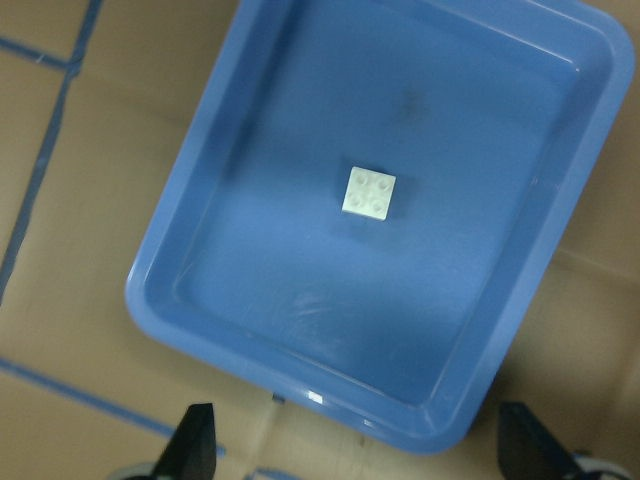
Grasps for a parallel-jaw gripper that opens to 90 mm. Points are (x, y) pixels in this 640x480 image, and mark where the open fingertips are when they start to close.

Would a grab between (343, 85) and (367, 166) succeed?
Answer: No

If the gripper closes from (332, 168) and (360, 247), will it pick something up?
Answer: No

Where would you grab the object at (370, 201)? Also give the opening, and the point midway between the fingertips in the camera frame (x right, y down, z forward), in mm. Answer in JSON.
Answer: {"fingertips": [[333, 185], [402, 203]], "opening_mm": 54, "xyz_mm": [34, -36, 347]}

